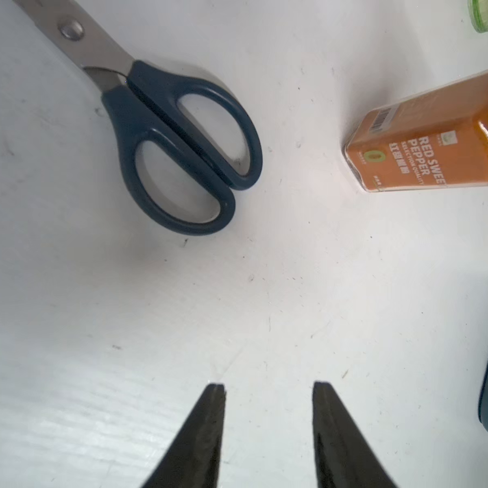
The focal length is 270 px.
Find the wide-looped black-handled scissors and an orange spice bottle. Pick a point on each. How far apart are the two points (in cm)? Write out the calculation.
Wide-looped black-handled scissors: pixel (140, 100), depth ~ 11.7 cm
Orange spice bottle: pixel (449, 138), depth ~ 13.6 cm
Gap in the image plane ~ 14.5 cm
Depth gap = 13.6 - 11.7 = 1.9 cm
Distance = sqrt(gap in the image plane**2 + depth gap**2) = sqrt(14.5**2 + 1.9**2) = 14.6 cm
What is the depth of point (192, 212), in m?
0.137
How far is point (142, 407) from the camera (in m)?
0.130
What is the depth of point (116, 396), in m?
0.123
